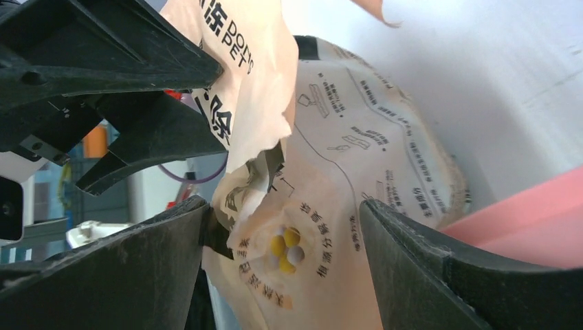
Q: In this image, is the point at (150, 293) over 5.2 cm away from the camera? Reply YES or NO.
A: YES
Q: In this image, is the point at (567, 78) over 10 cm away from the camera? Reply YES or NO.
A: YES
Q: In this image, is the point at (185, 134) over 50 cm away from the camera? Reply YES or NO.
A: NO
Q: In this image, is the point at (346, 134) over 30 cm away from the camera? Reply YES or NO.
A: NO
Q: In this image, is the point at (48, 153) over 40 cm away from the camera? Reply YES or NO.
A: NO
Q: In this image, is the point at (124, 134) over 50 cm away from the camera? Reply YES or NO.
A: NO
